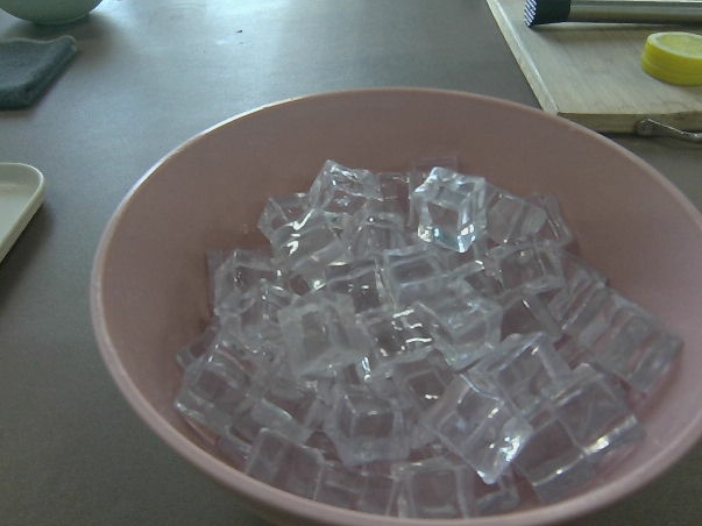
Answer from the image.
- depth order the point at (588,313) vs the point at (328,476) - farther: The point at (588,313)
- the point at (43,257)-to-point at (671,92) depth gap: 0.108 m
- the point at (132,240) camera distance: 0.190 m
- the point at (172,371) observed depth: 0.193 m
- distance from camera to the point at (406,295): 0.208 m
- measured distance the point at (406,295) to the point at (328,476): 0.075 m
